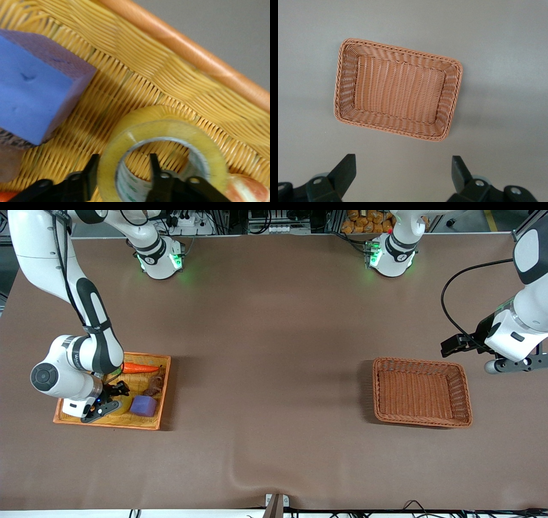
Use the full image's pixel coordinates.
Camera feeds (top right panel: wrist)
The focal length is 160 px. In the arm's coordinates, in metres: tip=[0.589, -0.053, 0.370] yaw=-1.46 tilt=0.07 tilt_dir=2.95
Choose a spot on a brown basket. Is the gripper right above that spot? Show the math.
Brown basket: at (449, 101)
Going straight down, the gripper lands at: (413, 104)
Gap right in the image ~ 0.106 m
Gap up in the image ~ 0.015 m
Image right, in the arm's axes = (cos(yaw), sin(yaw)) = (cos(-1.46), sin(-1.46)) = (0.111, -0.994)
Image up, in the arm's axes = (-sin(yaw), cos(yaw)) = (0.994, 0.111)
Move = gap right * image right + gap up * image up = 0.106 * (0.111, -0.994) + 0.015 * (0.994, 0.111) = (0.027, -0.104) m
Goal = tip + move = (0.589, -0.053) + (0.027, -0.104) = (0.616, -0.157) m
Distance to move = sqrt(0.027**2 + (-0.104)**2) = 0.107 m
Lined up (within 0.02 m)? 0.107 >= 0.02, so no
